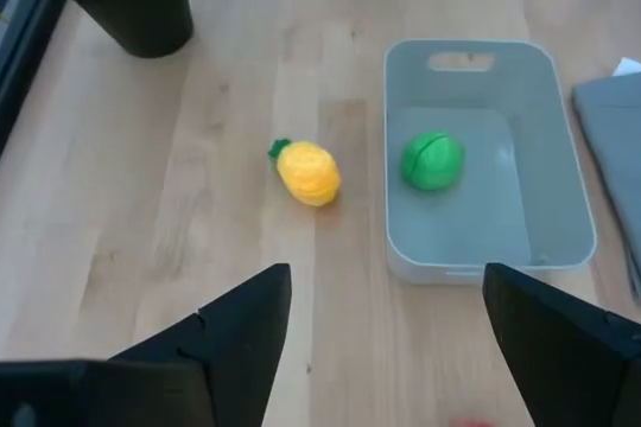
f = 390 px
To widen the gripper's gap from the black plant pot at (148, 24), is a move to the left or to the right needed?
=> Right.
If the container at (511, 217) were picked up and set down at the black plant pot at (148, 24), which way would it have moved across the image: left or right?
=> Left.
